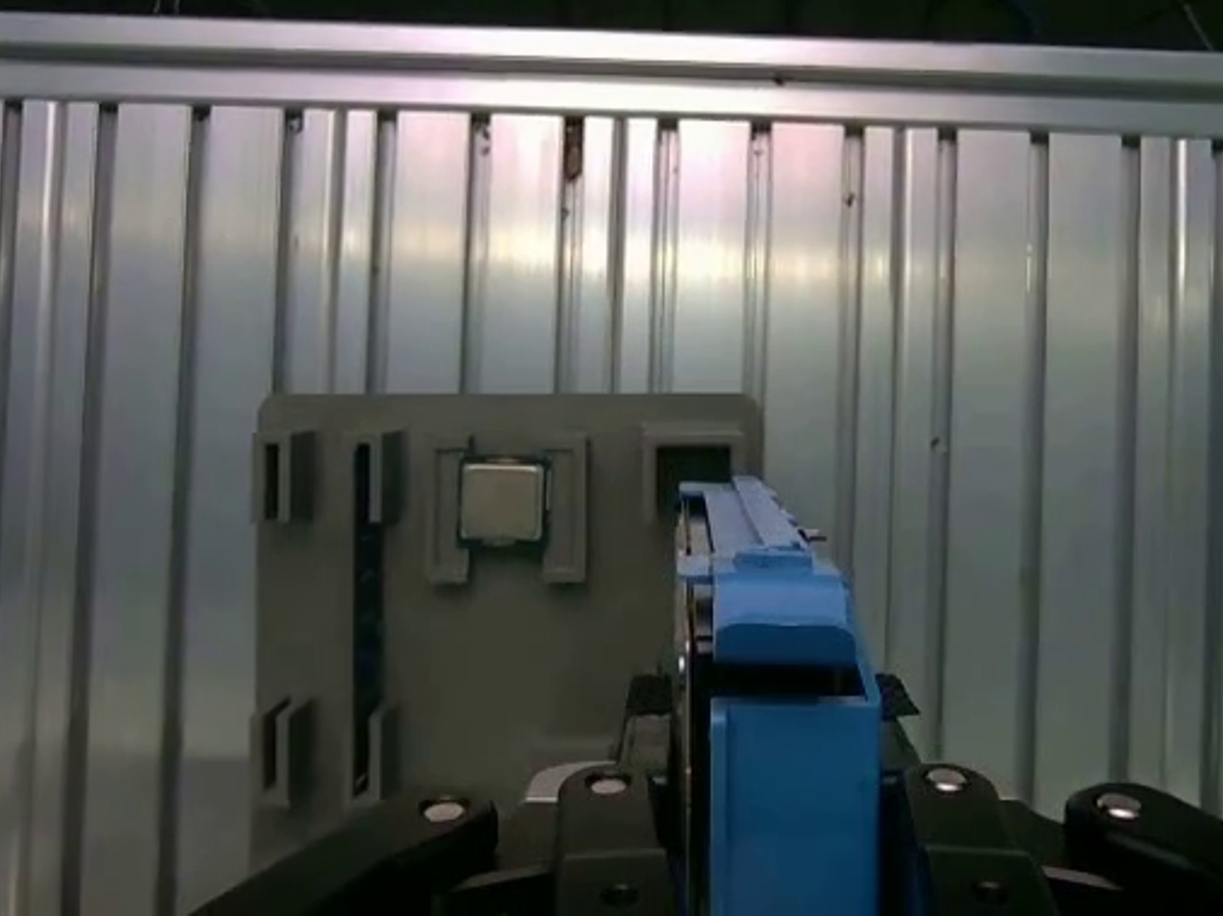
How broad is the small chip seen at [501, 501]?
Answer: 3.4 centimeters.
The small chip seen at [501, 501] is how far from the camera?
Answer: 38.2 centimeters.
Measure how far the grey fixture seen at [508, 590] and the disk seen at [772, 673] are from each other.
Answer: 28.4 centimeters.
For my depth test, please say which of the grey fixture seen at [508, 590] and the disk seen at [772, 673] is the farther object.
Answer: The grey fixture.
